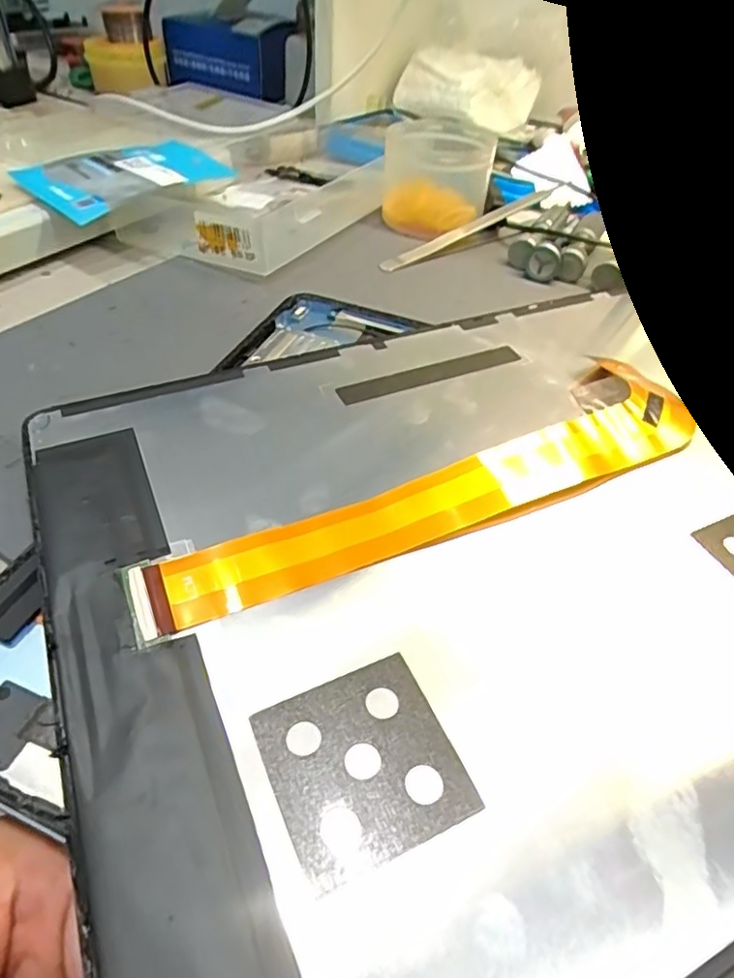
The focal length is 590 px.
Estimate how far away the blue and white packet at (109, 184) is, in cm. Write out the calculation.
Endpoints: (36, 200), (221, 161)
Physical size ≈ 10.6 cm
Apparent size = √((221 - 36)² + (200 - 161)²) = 189 px
Depth = focal length · physical size / apparent size = 590 · 10.6 / 189 = 33.1 cm
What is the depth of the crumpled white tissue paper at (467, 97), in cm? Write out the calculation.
Endpoints: (403, 71), (534, 103)
Physical size ≈ 10.7 cm
Apparent size = √((534 - 403)² + (103 - 71)²) = 135 px
Depth = focal length · physical size / apparent size = 590 · 10.7 / 135 = 46.8 cm
